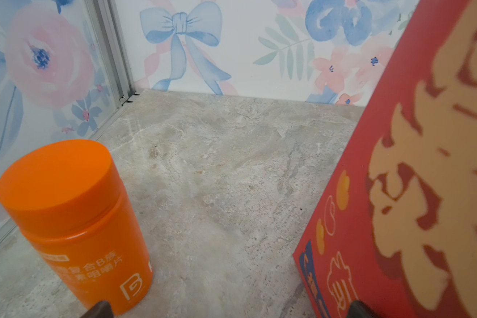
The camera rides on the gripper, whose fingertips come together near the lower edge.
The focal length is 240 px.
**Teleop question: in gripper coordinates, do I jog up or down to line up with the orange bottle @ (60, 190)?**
up

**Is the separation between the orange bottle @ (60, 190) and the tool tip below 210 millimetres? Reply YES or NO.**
YES

